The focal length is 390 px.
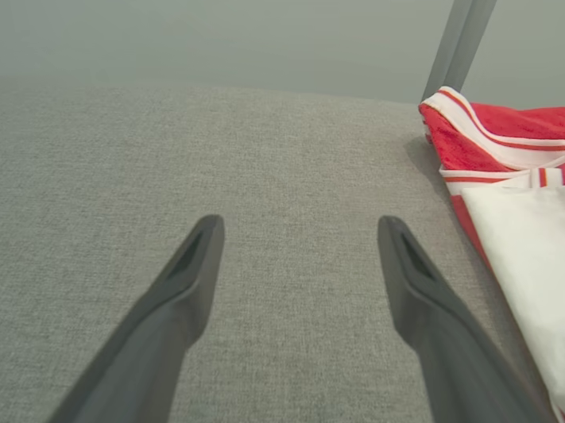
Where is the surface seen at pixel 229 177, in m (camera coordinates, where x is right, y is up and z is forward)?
(-0.036, 0.023, 0.262)

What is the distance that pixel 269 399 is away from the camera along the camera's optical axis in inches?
6.30

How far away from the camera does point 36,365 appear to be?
161 millimetres

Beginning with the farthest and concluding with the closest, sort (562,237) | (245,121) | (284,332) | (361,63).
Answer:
(361,63) > (245,121) > (562,237) > (284,332)

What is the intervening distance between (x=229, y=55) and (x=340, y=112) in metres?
0.376

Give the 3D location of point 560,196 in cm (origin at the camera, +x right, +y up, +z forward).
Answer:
(16.4, 0.9, 22.5)

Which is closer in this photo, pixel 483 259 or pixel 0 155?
pixel 483 259

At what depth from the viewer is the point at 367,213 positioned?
246mm

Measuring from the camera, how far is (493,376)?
62 mm

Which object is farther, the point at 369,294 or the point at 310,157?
the point at 310,157

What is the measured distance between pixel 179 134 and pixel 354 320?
19.6 centimetres

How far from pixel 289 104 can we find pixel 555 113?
21.8 cm

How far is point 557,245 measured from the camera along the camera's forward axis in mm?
205

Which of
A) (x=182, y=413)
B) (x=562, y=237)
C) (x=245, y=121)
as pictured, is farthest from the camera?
(x=245, y=121)

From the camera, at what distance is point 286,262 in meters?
0.210

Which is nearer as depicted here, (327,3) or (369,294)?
(369,294)

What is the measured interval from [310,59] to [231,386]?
0.616m

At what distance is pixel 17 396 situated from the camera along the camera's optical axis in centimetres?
15.2

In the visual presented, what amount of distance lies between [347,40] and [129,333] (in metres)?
0.676

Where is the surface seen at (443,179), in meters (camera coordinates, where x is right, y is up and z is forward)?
(0.117, 0.024, 0.282)

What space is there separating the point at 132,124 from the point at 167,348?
270 millimetres

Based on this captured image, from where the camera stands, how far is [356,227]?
0.236m

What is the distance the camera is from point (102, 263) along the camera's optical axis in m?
0.201
